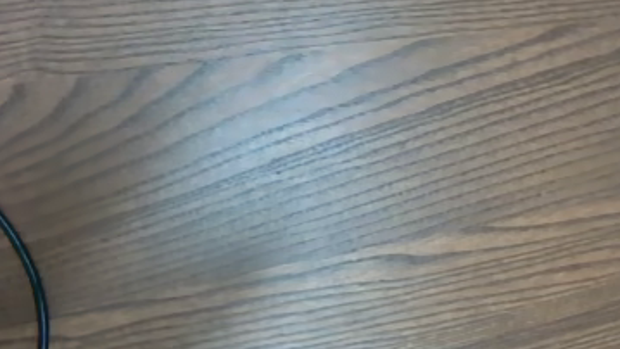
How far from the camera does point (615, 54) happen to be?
0.377m

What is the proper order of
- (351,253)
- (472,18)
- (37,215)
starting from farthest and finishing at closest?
(472,18) → (351,253) → (37,215)

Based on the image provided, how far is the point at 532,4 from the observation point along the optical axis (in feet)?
1.195

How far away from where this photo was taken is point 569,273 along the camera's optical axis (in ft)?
1.197

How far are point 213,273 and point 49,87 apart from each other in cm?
12.9

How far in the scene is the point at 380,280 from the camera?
0.335 meters

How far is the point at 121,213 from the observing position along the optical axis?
304 millimetres

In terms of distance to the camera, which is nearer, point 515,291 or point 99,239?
point 99,239

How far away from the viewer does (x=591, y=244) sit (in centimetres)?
36.9

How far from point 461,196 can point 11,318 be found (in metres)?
0.263

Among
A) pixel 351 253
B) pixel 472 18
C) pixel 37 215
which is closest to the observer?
pixel 37 215

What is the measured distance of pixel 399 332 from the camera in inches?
13.25

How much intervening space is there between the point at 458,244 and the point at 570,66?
0.142 metres

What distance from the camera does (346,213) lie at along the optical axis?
332 millimetres

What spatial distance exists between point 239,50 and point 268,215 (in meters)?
0.093

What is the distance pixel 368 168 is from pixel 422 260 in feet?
0.217

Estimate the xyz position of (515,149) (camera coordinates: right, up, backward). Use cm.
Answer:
(13.3, 1.6, -35.8)

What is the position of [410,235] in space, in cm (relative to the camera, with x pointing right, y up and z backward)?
(6.2, -3.8, -34.0)

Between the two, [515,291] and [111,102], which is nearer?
[111,102]

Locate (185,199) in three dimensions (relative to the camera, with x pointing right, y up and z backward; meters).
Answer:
(-0.068, -0.014, -0.312)

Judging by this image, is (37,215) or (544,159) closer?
(37,215)

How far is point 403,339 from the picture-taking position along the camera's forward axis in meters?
0.337
